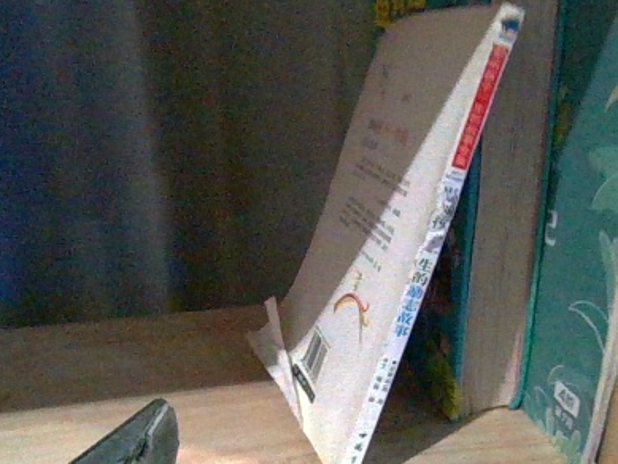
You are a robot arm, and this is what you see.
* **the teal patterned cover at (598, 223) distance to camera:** 0.250 metres
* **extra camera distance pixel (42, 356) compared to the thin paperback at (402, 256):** 0.174 metres
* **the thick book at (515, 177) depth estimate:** 0.284 metres
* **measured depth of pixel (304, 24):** 0.513 metres
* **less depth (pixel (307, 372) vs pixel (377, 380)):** pixel (377, 380)
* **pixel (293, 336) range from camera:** 0.357 metres
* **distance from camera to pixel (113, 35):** 0.499 metres
